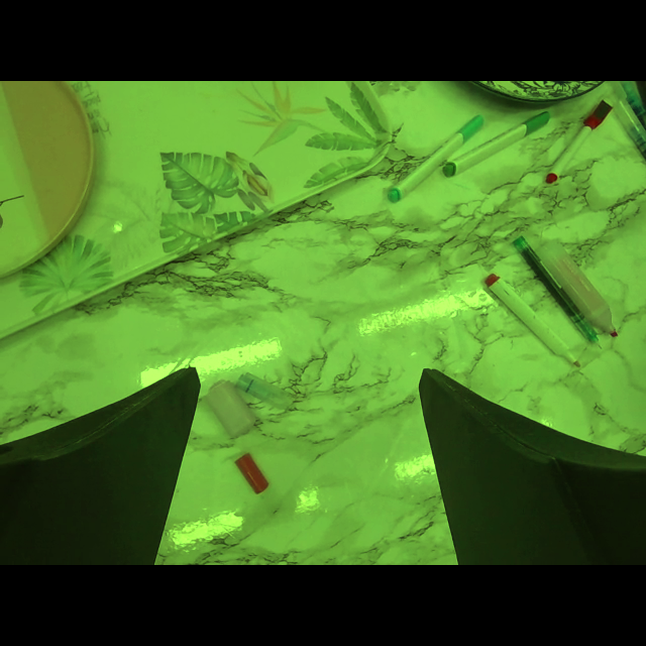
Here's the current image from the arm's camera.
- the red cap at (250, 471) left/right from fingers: 0.05 meters left
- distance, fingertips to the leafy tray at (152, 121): 0.31 meters
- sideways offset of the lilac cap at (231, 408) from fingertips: 0.06 meters left
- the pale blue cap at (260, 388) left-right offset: 0.04 meters left
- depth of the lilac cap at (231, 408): 0.30 meters
